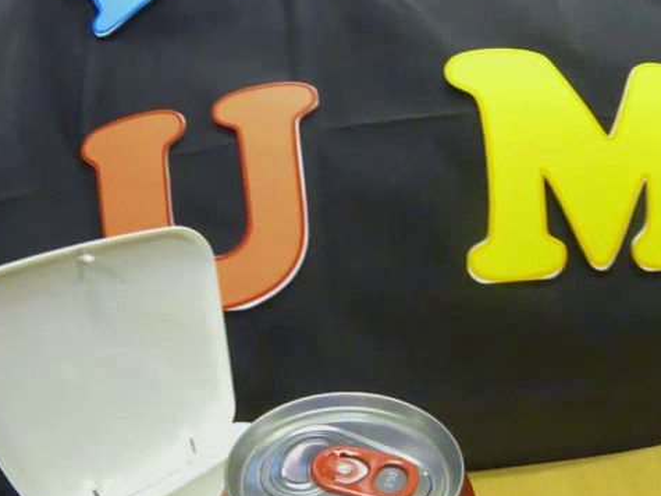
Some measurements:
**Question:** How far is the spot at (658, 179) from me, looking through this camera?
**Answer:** 42.1 cm

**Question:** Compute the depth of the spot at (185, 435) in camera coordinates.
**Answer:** 29.9 cm

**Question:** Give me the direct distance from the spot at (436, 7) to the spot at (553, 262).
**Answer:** 37.1 cm

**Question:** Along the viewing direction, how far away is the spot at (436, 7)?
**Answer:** 45.7 cm

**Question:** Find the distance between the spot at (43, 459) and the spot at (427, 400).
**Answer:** 43.4 cm

